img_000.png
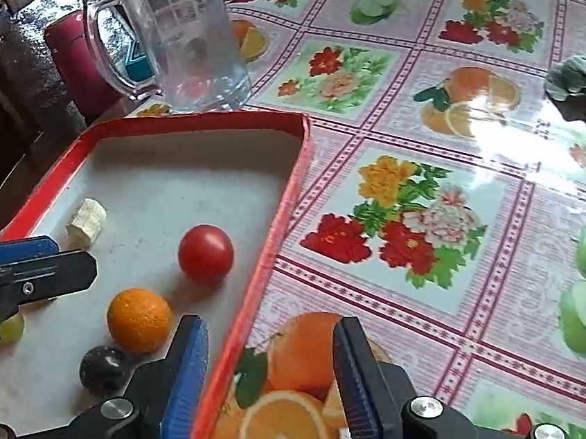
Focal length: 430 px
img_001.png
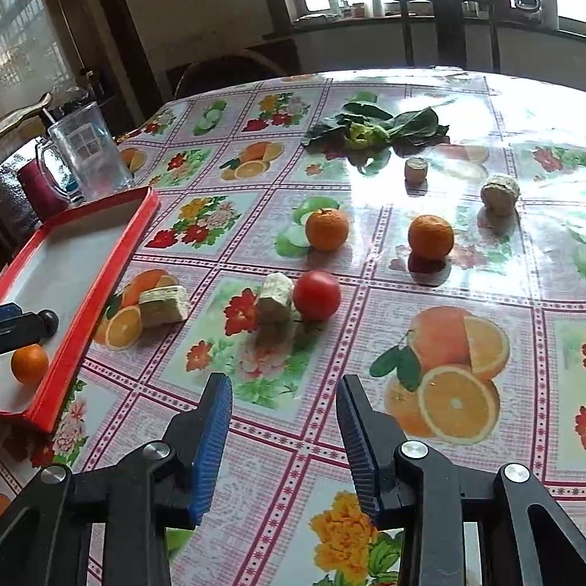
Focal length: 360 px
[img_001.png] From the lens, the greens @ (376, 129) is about 35.4 centimetres away.
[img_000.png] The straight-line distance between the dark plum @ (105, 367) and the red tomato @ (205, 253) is 8.1 centimetres.
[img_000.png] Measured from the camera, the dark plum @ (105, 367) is 19.3 centimetres away.
